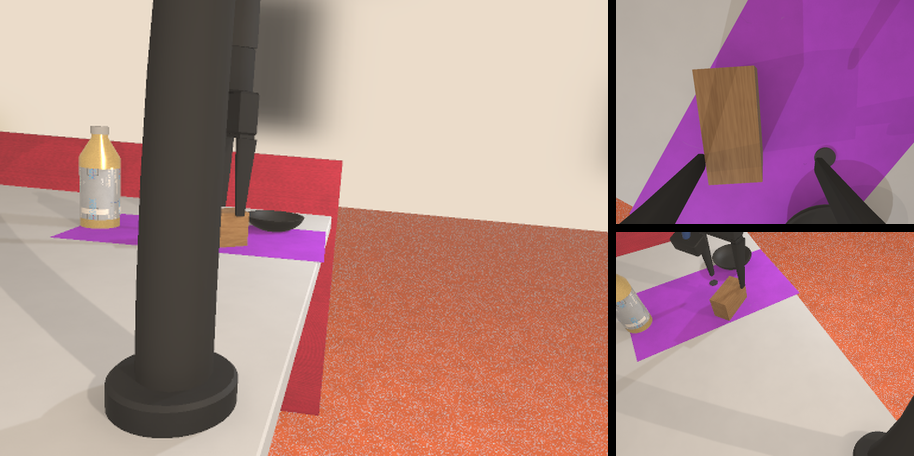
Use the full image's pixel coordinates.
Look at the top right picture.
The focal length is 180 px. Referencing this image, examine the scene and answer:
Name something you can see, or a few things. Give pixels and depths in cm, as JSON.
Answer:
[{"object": "coin", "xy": [826, 155], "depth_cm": 19.4}, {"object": "block", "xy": [730, 123], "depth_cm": 13.0}]

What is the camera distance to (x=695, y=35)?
0.558 feet

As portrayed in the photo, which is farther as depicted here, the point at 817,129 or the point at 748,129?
the point at 817,129

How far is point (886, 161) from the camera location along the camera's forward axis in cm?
19.8

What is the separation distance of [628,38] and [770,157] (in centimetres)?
18.6

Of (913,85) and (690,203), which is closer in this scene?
(913,85)

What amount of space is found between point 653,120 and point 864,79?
0.224 m

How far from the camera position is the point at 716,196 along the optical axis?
205mm

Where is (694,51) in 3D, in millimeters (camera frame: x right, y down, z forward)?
(-70, -59, 173)

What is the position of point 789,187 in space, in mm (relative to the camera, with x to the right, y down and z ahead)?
(29, 87, 204)

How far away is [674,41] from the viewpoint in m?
0.171

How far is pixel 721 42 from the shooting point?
0.563 ft

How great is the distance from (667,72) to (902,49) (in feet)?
0.771

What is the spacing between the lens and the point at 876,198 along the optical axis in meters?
0.208

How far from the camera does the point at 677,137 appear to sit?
191 millimetres

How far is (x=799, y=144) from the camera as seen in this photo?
19.3cm

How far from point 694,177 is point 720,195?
3.92 inches

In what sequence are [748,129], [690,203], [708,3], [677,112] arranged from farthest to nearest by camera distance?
[690,203] > [677,112] > [708,3] > [748,129]
